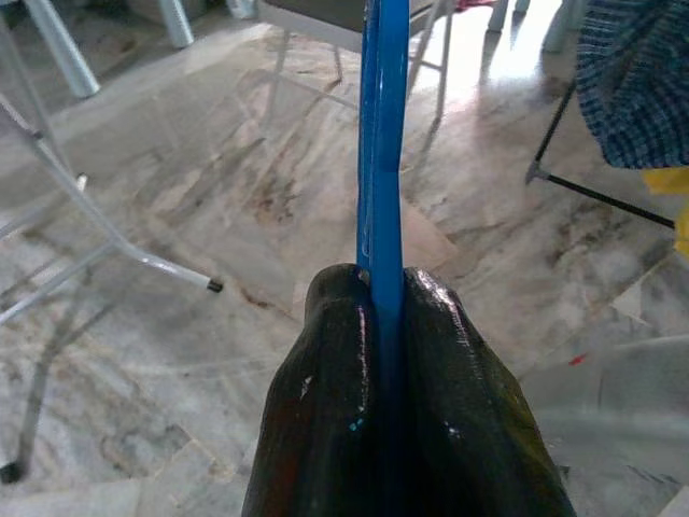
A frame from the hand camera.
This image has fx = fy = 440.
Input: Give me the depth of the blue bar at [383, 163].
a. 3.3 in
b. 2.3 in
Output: a. 3.3 in
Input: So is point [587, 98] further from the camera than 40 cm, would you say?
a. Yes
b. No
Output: a. Yes
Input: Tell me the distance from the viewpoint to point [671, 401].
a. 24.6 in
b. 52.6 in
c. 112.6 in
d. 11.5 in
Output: d. 11.5 in
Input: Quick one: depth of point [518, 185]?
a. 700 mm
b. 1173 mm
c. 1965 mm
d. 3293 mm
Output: b. 1173 mm
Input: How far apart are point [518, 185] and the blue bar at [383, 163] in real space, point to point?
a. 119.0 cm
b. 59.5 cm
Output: a. 119.0 cm
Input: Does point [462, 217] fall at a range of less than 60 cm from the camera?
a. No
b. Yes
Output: a. No
